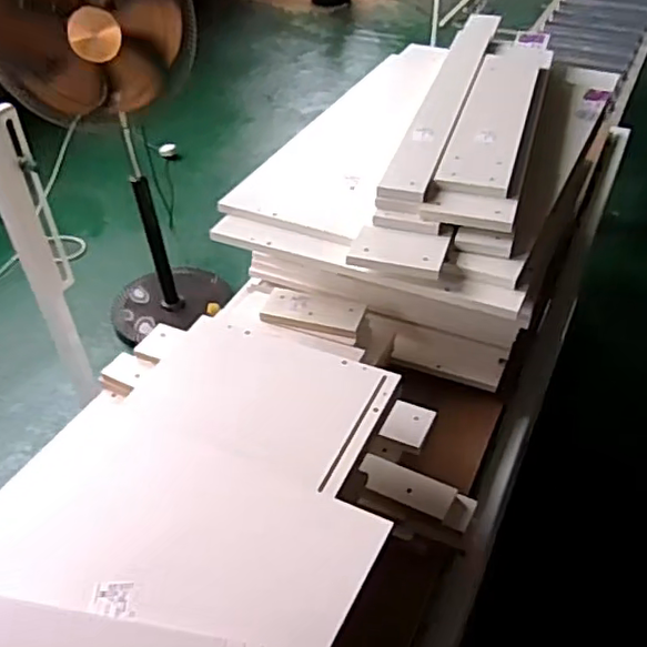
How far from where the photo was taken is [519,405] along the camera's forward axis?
52.19 inches

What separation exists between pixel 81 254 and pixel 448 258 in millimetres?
1930

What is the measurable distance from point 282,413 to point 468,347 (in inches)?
16.91

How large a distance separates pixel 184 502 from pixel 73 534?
14.3 centimetres

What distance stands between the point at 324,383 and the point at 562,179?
62.1 centimetres

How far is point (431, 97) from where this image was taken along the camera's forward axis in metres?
1.381

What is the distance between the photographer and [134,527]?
86.0 centimetres

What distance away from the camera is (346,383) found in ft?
3.097

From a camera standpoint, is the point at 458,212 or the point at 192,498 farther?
the point at 458,212

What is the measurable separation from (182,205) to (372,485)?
84.71 inches

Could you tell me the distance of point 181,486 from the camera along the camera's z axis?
0.897 metres

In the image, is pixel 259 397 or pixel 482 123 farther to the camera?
pixel 482 123

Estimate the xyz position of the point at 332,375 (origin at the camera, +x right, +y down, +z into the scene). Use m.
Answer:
(0.015, 0.077, 0.951)

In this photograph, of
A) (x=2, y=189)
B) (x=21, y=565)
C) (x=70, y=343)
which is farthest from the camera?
(x=70, y=343)

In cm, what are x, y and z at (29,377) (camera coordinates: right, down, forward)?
(-89.0, 17.0, 204.5)

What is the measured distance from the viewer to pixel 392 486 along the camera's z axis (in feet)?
3.100

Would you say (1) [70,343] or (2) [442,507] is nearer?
(2) [442,507]

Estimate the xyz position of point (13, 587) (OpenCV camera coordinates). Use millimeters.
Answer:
(-360, 309, 766)

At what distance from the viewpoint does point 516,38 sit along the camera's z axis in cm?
173.5

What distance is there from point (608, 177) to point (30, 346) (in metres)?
1.836

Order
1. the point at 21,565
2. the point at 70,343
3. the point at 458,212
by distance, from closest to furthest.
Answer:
the point at 21,565 → the point at 458,212 → the point at 70,343

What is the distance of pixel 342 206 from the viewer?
1.222 metres

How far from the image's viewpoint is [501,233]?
1066mm
